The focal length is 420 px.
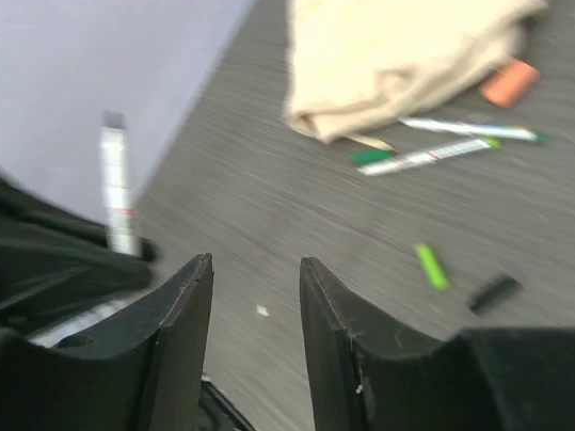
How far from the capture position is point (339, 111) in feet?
1.479

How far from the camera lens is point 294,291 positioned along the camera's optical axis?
0.453 m

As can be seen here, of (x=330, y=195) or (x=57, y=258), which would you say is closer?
(x=57, y=258)

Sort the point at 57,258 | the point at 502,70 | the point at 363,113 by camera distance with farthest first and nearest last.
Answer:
the point at 363,113 > the point at 502,70 > the point at 57,258

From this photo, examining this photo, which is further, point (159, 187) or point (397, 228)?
point (159, 187)

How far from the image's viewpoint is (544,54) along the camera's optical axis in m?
0.399

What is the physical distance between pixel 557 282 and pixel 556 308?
0.021 metres

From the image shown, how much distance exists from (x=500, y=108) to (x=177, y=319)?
0.405m

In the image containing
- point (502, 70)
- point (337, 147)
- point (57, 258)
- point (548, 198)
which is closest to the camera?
point (57, 258)

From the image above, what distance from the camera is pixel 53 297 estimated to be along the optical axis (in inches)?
7.98

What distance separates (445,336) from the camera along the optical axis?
36.1 cm

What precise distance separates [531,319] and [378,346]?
32.1 centimetres

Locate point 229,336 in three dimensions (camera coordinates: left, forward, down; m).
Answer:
(0.066, 0.478, 0.139)

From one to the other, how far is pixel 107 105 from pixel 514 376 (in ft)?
2.305

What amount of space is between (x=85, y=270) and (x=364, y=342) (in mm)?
170

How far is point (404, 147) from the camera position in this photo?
1.451 ft

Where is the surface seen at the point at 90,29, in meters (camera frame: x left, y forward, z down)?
(0.285, 0.584, -0.269)

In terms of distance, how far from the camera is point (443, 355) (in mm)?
42

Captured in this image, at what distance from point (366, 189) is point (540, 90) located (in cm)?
17.9

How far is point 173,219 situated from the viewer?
1.971 feet

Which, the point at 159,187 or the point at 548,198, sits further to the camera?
the point at 159,187

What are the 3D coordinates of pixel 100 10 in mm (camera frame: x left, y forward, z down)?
(269, 584, -297)

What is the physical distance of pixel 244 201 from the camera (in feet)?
1.765
